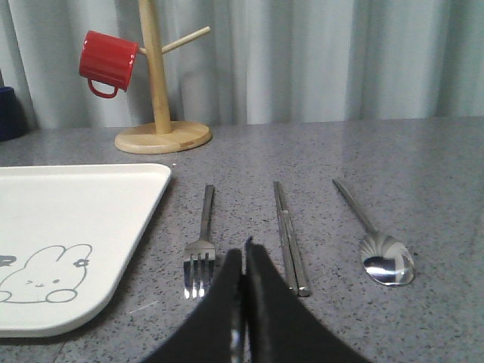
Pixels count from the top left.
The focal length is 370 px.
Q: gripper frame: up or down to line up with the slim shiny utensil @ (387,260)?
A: Move down.
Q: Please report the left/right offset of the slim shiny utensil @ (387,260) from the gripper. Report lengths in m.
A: That's 0.10 m right.
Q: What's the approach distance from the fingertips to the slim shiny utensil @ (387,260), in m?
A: Approx. 0.13 m.
